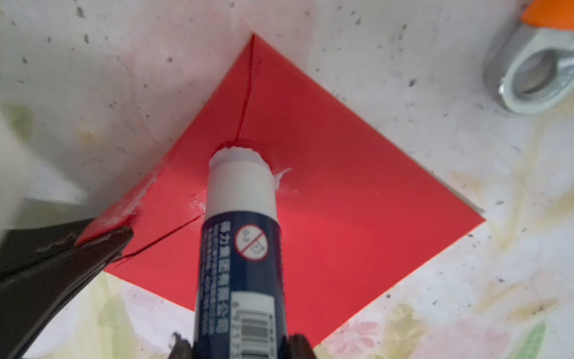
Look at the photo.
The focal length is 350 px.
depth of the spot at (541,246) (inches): 6
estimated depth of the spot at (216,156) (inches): 5
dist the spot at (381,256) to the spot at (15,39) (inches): 6
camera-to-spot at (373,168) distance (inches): 5
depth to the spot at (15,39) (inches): 4
